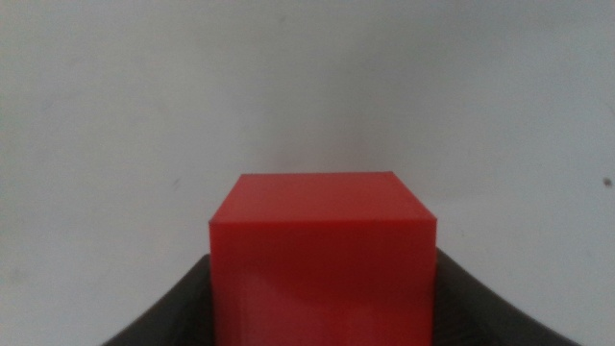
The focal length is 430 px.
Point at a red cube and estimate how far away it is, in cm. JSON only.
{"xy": [323, 235], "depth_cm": 9.9}
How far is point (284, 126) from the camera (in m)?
0.169
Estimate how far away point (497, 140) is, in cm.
17.1
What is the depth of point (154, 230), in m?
0.174
